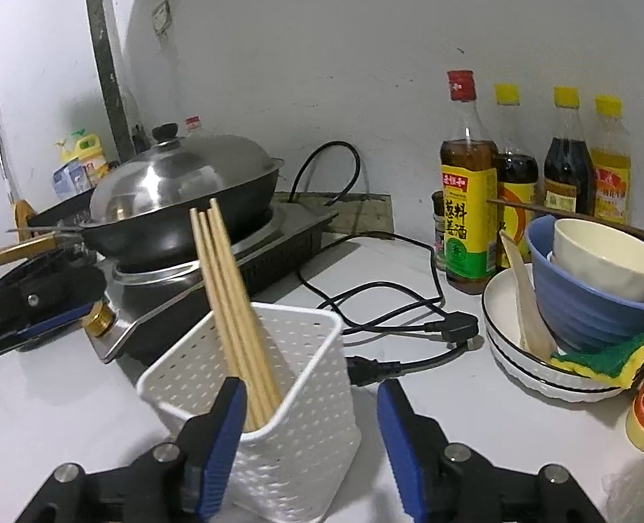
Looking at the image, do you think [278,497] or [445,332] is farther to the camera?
[445,332]

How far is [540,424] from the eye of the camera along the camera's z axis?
0.217m

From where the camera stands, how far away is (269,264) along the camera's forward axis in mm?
476

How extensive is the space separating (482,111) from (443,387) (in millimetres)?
363

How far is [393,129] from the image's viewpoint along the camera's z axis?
1.702ft

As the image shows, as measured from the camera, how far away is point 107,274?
1.590 ft

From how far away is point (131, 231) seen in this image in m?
0.368

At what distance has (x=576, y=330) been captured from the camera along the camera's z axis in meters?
0.213

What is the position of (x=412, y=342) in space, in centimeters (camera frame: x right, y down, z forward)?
(9.5, 8.3, 34.7)

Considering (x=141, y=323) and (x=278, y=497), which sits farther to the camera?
(x=141, y=323)

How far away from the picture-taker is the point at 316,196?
2.211ft

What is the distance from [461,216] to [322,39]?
39.2 cm

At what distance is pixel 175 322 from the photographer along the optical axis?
37.9cm

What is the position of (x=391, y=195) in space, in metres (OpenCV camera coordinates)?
(0.118, -0.112, 0.575)

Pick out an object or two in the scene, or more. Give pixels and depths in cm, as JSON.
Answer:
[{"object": "chopsticks", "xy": [236, 311], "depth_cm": 23.0}, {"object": "blue bowl", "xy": [589, 300], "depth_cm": 19.0}, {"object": "plate", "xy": [509, 362], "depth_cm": 24.9}, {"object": "sponge", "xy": [606, 357], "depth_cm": 17.7}, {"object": "basket", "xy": [299, 459], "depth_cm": 16.1}, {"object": "lidded wok", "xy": [185, 198], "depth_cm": 39.0}]

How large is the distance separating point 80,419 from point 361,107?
23.70 inches

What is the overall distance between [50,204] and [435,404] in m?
1.266

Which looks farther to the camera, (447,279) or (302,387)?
(447,279)
